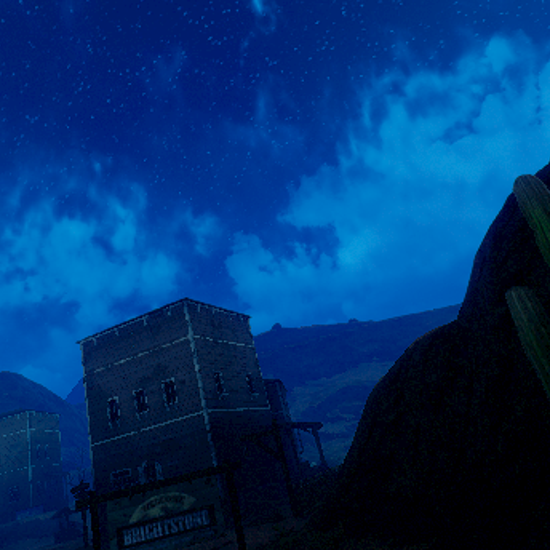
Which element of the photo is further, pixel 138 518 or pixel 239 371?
pixel 239 371

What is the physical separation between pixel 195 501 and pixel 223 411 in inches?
720

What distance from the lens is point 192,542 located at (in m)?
11.1

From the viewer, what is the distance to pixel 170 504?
11.3 m

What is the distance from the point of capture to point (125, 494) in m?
11.2

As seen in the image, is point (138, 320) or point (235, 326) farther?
point (235, 326)

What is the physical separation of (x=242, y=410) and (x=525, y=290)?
27402 mm

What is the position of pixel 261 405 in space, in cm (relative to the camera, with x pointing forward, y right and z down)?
(3406, -112, 808)

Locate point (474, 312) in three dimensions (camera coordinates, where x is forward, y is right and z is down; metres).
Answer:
(10.54, 3.76, 0.65)

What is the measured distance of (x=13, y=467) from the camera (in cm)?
5989

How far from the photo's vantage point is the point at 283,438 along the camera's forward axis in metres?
38.7

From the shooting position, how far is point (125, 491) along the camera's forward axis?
36.9ft

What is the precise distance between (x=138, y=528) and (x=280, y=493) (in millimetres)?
18325

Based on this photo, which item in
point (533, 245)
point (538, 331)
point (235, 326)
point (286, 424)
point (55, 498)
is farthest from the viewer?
point (55, 498)

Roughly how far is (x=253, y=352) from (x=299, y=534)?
2214 centimetres

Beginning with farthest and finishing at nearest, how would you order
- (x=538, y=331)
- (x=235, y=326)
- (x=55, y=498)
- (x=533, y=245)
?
(x=55, y=498), (x=235, y=326), (x=533, y=245), (x=538, y=331)

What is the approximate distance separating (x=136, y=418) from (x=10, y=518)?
41.0 m

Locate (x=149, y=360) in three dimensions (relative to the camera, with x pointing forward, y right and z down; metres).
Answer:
(29.81, -7.40, 4.81)

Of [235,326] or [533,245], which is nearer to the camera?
[533,245]

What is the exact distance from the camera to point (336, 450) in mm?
73878

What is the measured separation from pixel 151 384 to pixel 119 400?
2.39 meters

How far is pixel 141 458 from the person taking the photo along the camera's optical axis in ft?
94.6

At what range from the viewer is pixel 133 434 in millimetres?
29303
